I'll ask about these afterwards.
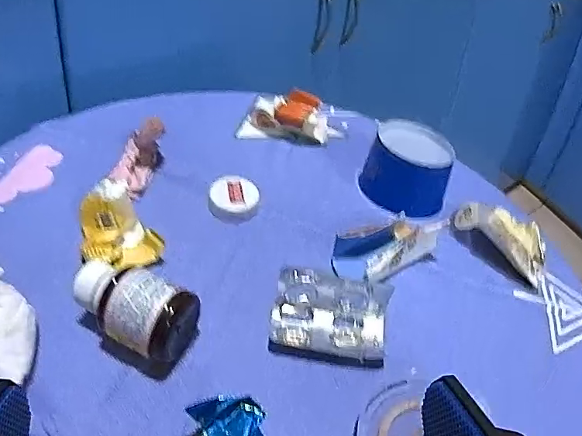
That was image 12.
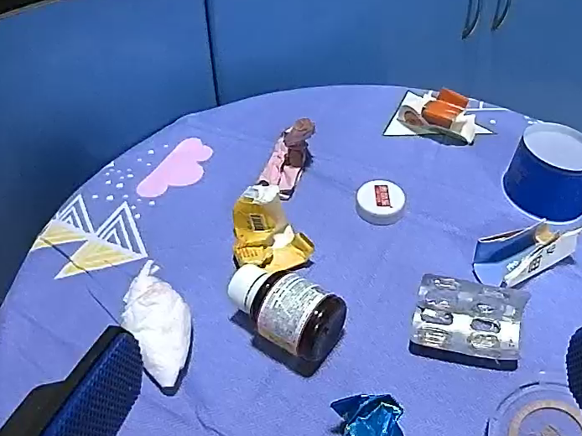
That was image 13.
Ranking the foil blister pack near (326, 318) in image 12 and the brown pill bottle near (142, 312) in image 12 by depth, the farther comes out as the foil blister pack.
